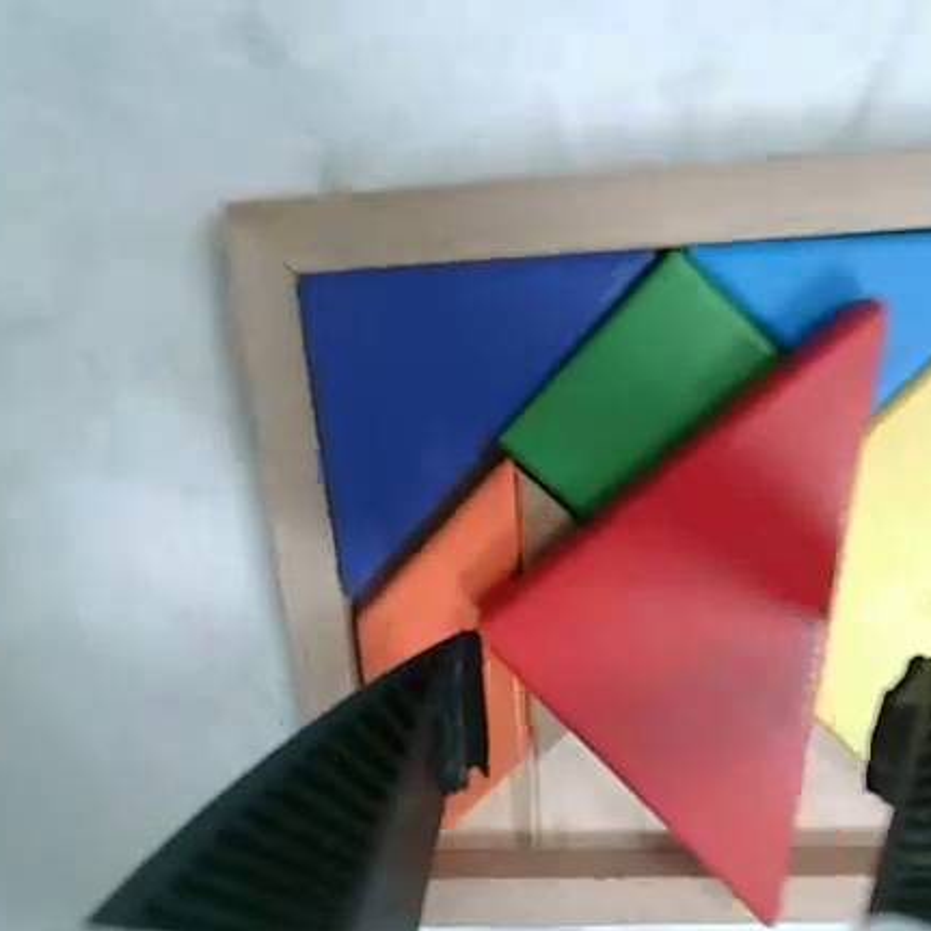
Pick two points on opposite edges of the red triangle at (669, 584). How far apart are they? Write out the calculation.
True size: about 4.1 cm
Opposite edges: (544, 561), (825, 613)
Size in the image = sqrt((825 - 544)^2 + (613 - 561)^2) = 286 px
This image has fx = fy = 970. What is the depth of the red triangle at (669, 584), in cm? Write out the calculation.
Distance from the camera = focal length * true size / size in the image = 970 * 4.1 / 286 = 13.9 cm
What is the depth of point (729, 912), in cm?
17.0
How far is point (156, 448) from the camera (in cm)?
14.5
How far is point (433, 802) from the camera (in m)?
0.11
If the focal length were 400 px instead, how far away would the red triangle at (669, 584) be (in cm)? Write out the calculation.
Distance from the camera = focal length * true size / size in the image = 400 * 4.1 / 286 = 5.7 cm
